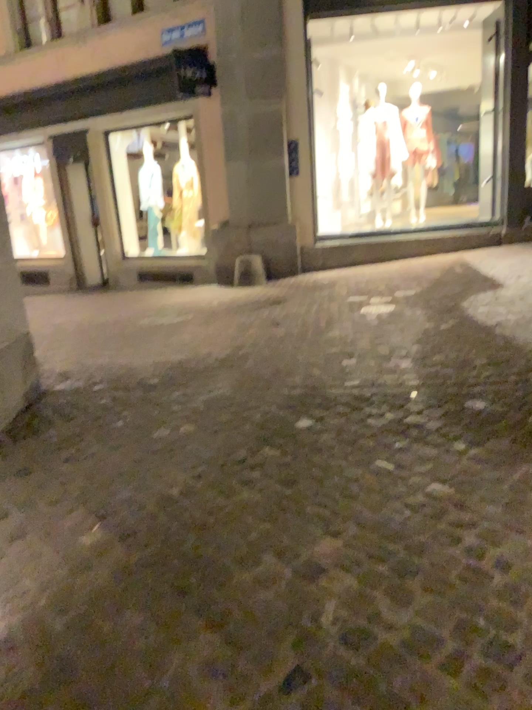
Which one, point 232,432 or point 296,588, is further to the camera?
point 232,432

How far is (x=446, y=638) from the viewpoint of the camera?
1.55 meters

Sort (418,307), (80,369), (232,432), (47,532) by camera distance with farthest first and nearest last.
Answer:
(418,307) → (80,369) → (232,432) → (47,532)

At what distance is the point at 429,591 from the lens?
172 cm

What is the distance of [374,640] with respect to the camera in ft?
5.18

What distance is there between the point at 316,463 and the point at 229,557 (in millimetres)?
653

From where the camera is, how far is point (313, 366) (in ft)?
12.3

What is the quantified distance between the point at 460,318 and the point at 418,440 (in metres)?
1.85

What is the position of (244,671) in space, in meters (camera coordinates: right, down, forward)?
(-0.06, 0.86, 1.58)

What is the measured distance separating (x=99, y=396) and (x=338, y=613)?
2.42m

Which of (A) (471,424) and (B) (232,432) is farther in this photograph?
(B) (232,432)

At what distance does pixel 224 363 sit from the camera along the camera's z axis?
407cm

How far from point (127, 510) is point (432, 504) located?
1.18 m

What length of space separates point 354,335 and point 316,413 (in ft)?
4.29

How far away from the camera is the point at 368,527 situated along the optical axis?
2045 mm

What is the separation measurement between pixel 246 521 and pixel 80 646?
686mm

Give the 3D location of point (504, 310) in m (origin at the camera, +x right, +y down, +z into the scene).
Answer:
(1.70, -0.26, 4.21)

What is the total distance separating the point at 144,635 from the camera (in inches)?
68.3

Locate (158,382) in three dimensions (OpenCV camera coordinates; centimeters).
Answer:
(-69, 23, 384)

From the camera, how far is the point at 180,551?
6.79ft

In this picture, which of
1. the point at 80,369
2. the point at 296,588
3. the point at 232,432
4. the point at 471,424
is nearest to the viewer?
the point at 296,588

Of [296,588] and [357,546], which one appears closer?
[296,588]

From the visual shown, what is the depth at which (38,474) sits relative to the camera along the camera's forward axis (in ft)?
9.23
